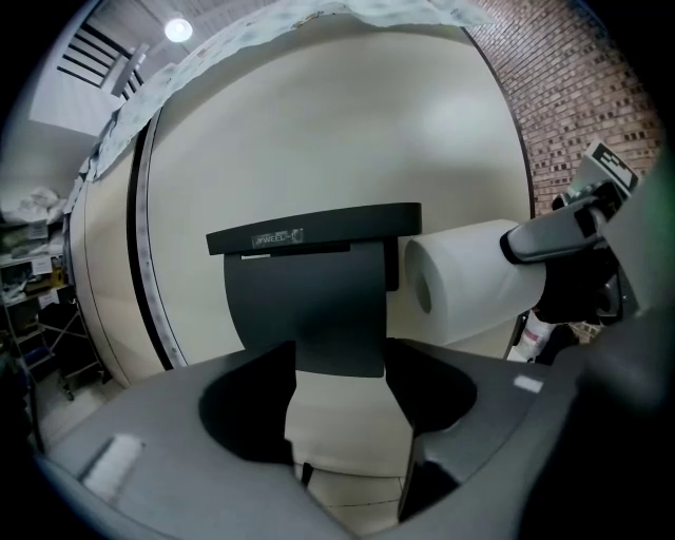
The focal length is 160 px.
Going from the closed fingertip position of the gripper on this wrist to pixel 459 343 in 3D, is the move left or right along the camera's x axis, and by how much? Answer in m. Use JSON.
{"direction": "right", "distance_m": 0.172}

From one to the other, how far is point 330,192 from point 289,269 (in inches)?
5.34

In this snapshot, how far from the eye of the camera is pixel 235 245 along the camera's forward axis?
0.108 m

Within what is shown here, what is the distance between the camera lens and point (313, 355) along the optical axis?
3.91 inches

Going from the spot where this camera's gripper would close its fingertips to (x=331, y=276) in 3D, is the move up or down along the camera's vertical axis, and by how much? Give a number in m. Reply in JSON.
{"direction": "up", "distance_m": 0.048}

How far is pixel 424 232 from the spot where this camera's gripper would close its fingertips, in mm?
153

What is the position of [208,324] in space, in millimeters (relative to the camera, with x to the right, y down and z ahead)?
(-307, 135, 303)

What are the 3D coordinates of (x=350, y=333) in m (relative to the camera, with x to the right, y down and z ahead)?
(0.007, 0.040, 0.092)

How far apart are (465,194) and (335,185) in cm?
16.5

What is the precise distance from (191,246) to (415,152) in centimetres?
42.6

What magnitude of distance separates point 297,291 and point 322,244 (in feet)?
0.113

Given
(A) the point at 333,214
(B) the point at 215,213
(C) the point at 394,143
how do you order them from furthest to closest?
1. (B) the point at 215,213
2. (C) the point at 394,143
3. (A) the point at 333,214

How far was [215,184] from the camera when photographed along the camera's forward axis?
22.1cm

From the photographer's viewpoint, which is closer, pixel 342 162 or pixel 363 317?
pixel 363 317

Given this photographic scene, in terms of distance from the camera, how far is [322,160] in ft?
0.600

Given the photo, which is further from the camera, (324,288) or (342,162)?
(342,162)

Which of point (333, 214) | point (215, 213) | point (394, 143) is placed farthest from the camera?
point (215, 213)

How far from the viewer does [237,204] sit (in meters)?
0.219

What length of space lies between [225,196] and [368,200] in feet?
0.764

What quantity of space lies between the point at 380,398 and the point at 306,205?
0.345 metres

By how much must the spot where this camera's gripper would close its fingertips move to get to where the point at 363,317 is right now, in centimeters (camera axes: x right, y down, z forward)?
(0.7, -2.4, -2.0)

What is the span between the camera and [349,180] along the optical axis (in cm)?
18.3

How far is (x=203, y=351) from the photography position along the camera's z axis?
1.134 feet

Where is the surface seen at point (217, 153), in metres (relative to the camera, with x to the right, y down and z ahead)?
(-0.217, -0.205, 0.208)

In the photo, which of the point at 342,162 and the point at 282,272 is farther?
the point at 342,162

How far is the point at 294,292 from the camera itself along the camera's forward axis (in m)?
0.097

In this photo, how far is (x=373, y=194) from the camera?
18.1 centimetres
